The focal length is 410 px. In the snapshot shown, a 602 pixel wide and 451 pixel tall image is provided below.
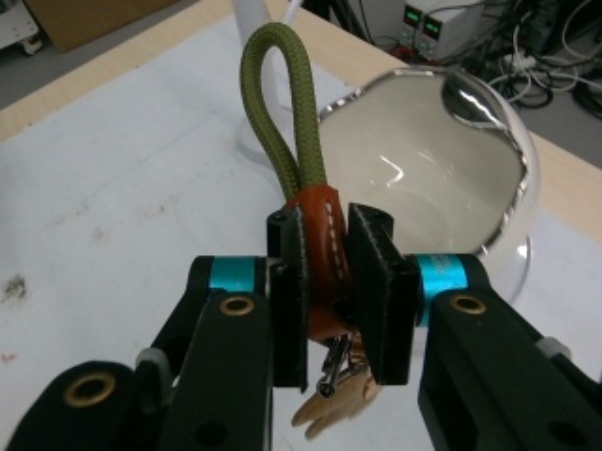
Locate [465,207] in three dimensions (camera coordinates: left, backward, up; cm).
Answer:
(-10.3, -26.0, 1.1)

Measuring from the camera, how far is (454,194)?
0.882 ft

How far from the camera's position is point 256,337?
0.201 ft

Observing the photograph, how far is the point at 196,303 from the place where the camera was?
0.259 ft

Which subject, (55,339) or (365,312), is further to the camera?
(55,339)

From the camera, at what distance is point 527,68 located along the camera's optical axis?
4.206 ft

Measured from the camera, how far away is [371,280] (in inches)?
3.39

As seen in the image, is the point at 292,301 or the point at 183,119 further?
the point at 183,119

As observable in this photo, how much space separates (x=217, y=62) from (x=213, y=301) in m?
0.417

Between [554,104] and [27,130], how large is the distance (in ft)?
4.423

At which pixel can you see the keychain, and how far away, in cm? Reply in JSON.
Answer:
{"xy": [313, 220], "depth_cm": 11.2}

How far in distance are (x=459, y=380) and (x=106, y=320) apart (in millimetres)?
282

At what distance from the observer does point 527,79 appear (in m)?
1.265

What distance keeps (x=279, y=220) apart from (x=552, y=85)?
1.456m

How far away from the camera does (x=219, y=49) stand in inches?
17.57

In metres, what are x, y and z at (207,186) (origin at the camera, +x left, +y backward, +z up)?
(0.079, -0.344, 0.033)

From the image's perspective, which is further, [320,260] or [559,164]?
[559,164]

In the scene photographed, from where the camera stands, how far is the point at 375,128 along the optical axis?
0.268m
